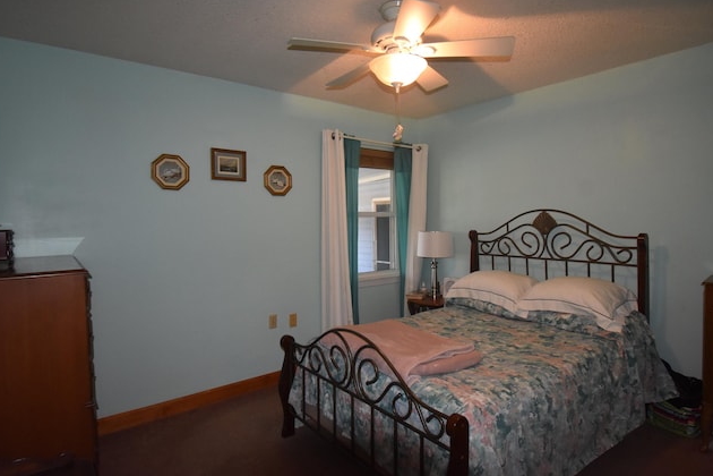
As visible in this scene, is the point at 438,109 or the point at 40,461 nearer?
the point at 40,461

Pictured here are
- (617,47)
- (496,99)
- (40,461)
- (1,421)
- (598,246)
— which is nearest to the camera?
(40,461)

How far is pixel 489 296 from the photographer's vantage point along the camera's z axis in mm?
3085

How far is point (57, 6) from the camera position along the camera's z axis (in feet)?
6.58

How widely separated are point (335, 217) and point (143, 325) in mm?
1805

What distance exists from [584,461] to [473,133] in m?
2.92

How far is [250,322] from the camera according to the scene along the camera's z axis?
10.9 ft

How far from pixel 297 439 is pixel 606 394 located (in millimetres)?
1897

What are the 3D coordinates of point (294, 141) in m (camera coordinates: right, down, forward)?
(-0.56, -0.88, 3.53)

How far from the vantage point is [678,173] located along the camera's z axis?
2679mm

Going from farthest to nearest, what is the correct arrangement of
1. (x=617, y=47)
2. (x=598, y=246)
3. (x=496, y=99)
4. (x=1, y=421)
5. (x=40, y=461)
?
1. (x=496, y=99)
2. (x=598, y=246)
3. (x=617, y=47)
4. (x=1, y=421)
5. (x=40, y=461)

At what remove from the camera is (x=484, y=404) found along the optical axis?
1639mm

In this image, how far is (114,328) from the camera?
8.88 ft

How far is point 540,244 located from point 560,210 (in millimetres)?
337

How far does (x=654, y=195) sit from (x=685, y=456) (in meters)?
1.69

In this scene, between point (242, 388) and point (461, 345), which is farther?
point (242, 388)

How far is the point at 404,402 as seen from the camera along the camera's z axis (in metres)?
1.78

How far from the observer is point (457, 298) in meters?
3.31

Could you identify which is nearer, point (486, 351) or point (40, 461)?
point (40, 461)

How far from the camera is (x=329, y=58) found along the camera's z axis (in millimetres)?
2686

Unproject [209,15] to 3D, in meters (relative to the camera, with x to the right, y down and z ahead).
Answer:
(-0.80, -1.22, 2.12)

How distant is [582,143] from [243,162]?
278cm

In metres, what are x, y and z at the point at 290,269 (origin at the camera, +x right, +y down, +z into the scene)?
(-0.61, 0.28, 3.53)
